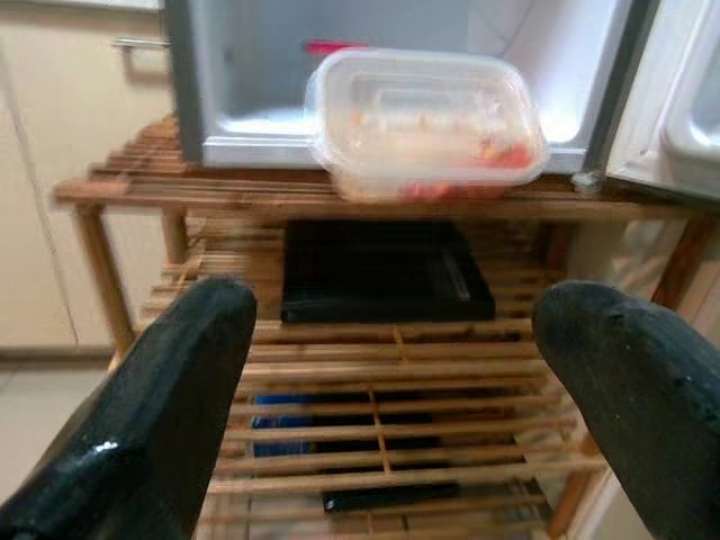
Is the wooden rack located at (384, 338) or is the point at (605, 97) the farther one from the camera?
My answer is the wooden rack located at (384, 338).
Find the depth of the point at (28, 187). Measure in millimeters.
Around 839 millimeters.
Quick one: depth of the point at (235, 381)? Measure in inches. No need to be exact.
It's 4 inches away.
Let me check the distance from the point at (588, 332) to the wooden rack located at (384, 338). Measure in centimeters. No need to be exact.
Best guess: 47 centimeters.
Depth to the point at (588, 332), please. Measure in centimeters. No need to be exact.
Its depth is about 8 centimeters.
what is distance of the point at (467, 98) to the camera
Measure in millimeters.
It's roughly 371 millimeters from the lens.
